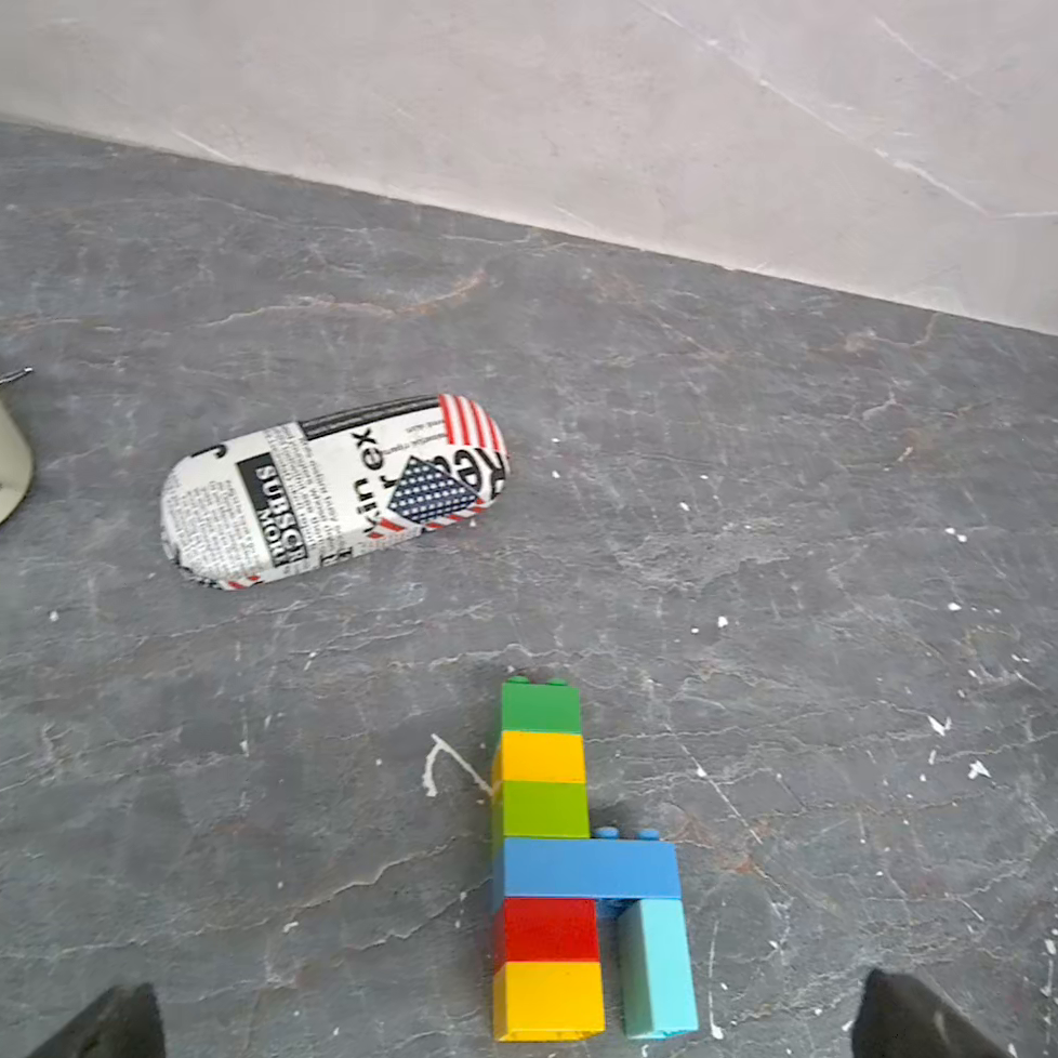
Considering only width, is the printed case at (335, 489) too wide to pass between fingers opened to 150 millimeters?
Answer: no
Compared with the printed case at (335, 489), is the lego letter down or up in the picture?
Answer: down
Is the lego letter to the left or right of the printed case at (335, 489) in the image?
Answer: right
